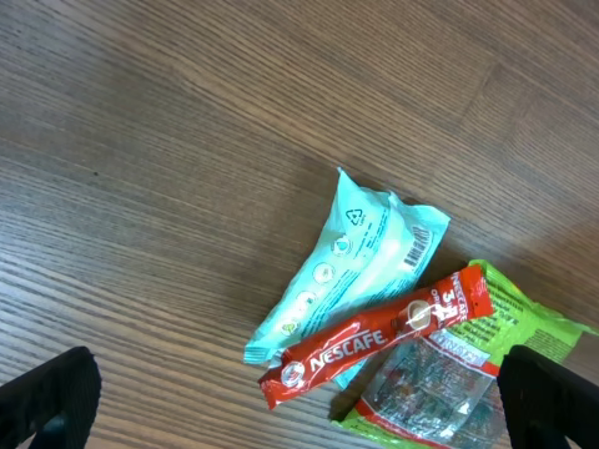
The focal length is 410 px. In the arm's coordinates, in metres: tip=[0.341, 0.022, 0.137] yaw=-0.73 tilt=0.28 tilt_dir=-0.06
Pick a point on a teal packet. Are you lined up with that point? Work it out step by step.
Teal packet: pixel (382, 235)
Where the gripper would land: (243, 211)
Error right in the picture ≈ 0.074 m
Error up in the picture ≈ -0.009 m
Picture right, in the arm's axes = (cos(yaw), sin(yaw)) = (cos(-0.73), sin(-0.73)) = (0.745, -0.667)
Picture up, in the arm's axes = (-sin(yaw), cos(yaw)) = (0.667, 0.745)
Move = error right × picture right + error up × picture up = 0.074 × (0.745, -0.667) + (-0.009) × (0.667, 0.745) = (0.049, -0.056) m
Goal = tip + move = (0.341, 0.022) + (0.049, -0.056) = (0.390, -0.034) m
Length of the move = √(0.049² + (-0.056)²) = 0.074 m
Lined up (within 0.02 m)? 0.074 ≥ 0.02, so no
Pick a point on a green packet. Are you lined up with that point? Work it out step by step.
Green packet: pixel (429, 404)
Where the gripper would land: (243, 211)
Error right in the picture ≈ 0.125 m
Error up in the picture ≈ -0.143 m
Picture right, in the arm's axes = (cos(yaw), sin(yaw)) = (cos(-0.73), sin(-0.73)) = (0.745, -0.667)
Picture up, in the arm's axes = (-sin(yaw), cos(yaw)) = (0.667, 0.745)
Move = error right × picture right + error up × picture up = 0.125 × (0.745, -0.667) + (-0.143) × (0.667, 0.745) = (-0.002, -0.190) m
Goal = tip + move = (0.341, 0.022) + (-0.002, -0.190) = (0.339, -0.168) m
Length of the move = √((-0.002)² + (-0.190)²) = 0.190 m
Lined up (within 0.02 m)? 0.190 ≥ 0.02, so no
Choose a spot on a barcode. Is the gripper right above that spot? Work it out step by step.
Barcode: pixel (421, 232)
Where the gripper would land: (243, 211)
Error right in the picture ≈ 0.103 m
Error up in the picture ≈ -0.011 m
Picture right, in the arm's axes = (cos(yaw), sin(yaw)) = (cos(-0.73), sin(-0.73)) = (0.745, -0.667)
Picture up, in the arm's axes = (-sin(yaw), cos(yaw)) = (0.667, 0.745)
Move = error right × picture right + error up × picture up = 0.103 × (0.745, -0.667) + (-0.011) × (0.667, 0.745) = (0.069, -0.077) m
Goal = tip + move = (0.341, 0.022) + (0.069, -0.077) = (0.410, -0.055) m
Length of the move = √(0.069² + (-0.077)²) = 0.103 m
Lined up (within 0.02 m)? 0.103 ≥ 0.02, so no
